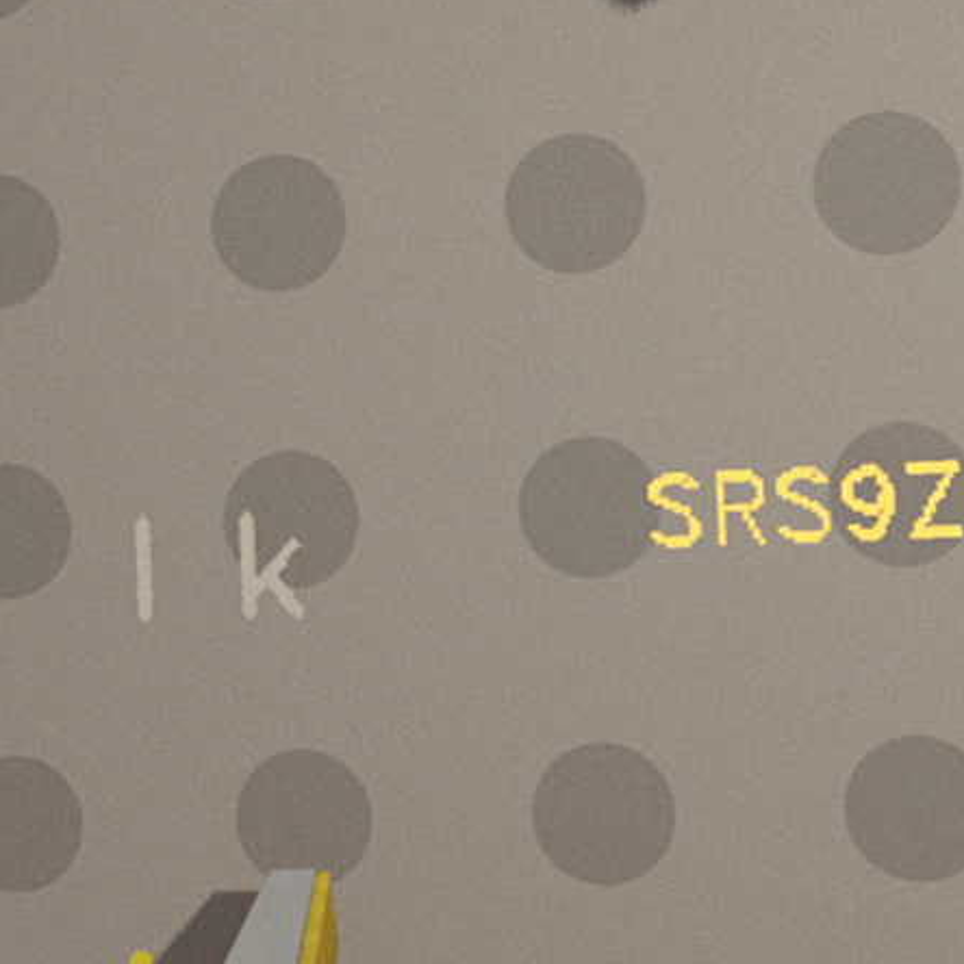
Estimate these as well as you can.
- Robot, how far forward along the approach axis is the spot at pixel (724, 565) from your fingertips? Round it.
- 2 centimeters
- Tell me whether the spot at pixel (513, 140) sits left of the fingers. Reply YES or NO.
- YES
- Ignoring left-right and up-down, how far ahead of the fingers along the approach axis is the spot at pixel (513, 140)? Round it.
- 4 centimeters
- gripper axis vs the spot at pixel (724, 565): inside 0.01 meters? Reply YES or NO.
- NO
